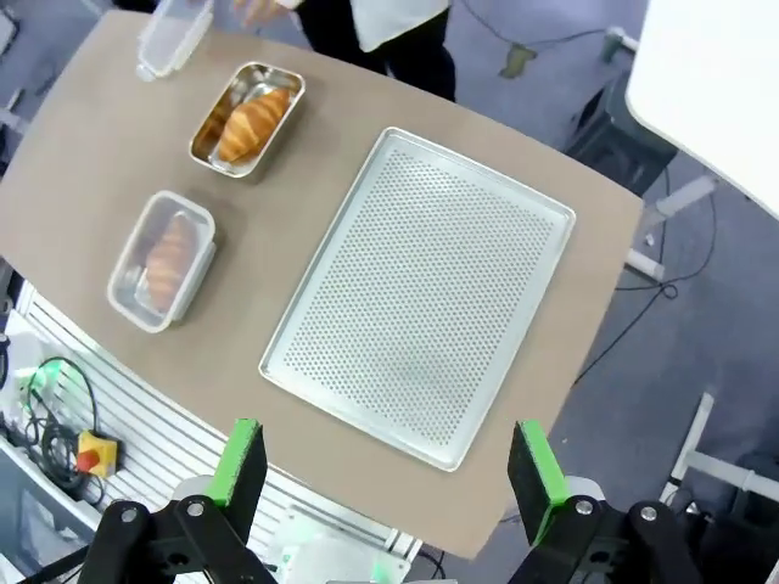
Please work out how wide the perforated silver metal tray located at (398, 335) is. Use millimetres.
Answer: About 307 millimetres, judging by the image.
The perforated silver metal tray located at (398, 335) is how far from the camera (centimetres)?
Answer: The depth is 59.9 centimetres.
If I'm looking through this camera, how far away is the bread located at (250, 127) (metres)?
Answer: Roughly 0.603 metres.
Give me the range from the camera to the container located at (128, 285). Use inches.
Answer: 23.7 inches, roughly.
